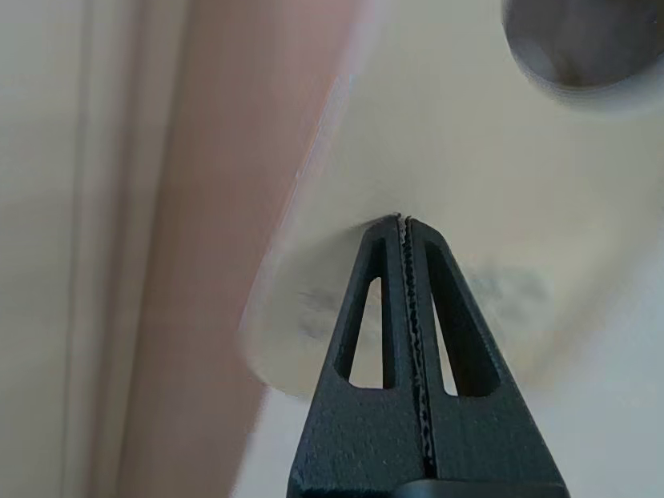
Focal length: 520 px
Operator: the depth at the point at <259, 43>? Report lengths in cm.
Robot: 39.7 cm.
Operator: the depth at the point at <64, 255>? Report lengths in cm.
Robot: 48.6 cm.
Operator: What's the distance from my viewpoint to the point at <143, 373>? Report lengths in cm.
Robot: 67.2 cm.
